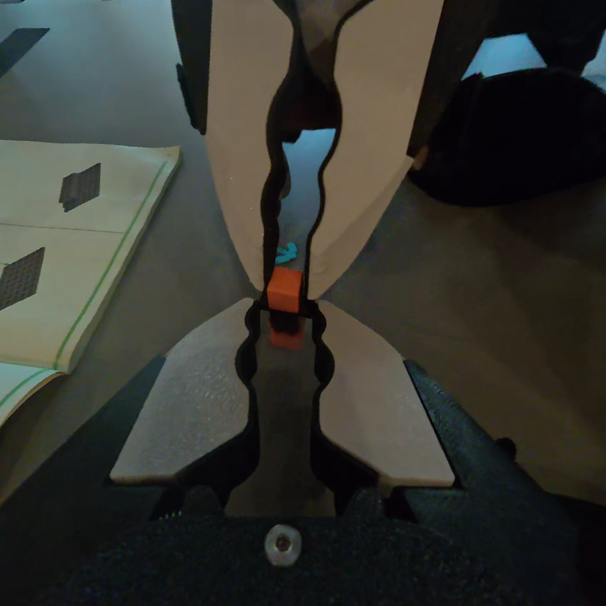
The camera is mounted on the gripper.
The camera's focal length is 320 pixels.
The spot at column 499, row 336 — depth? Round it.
0.18 metres
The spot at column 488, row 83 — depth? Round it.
0.29 metres
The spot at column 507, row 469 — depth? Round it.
0.06 metres
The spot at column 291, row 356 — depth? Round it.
0.17 metres
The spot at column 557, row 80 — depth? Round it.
0.29 metres
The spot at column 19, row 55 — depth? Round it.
0.38 metres
